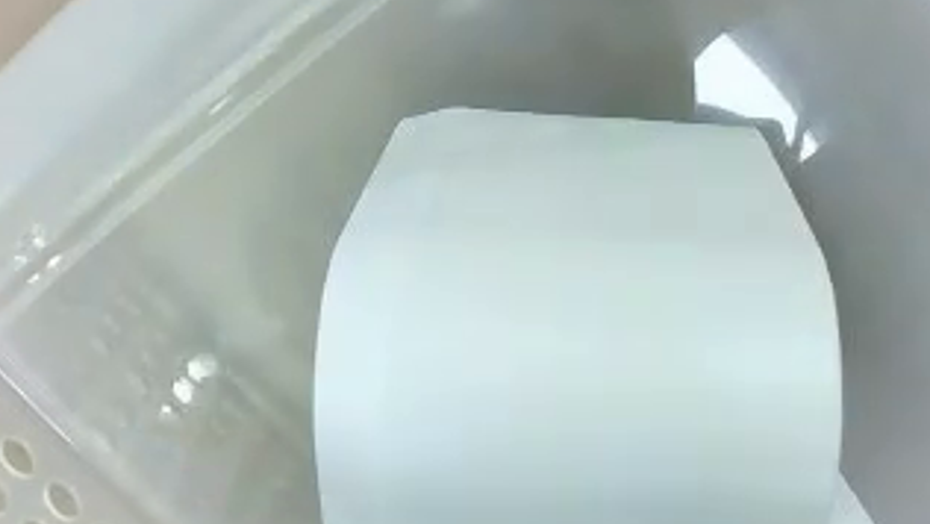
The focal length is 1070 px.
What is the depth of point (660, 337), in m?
0.084
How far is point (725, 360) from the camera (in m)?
0.084
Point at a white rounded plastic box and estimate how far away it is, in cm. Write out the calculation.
Pixel: (575, 410)
Edge pixels: (319, 472), (837, 472)
Span in the image = 837 - 319 = 518 px
True span ~ 4.3 cm
Depth = focal length * true span / span in the image = 1070 * 4.3 / 518 = 8.9 cm
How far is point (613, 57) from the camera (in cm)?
16.2
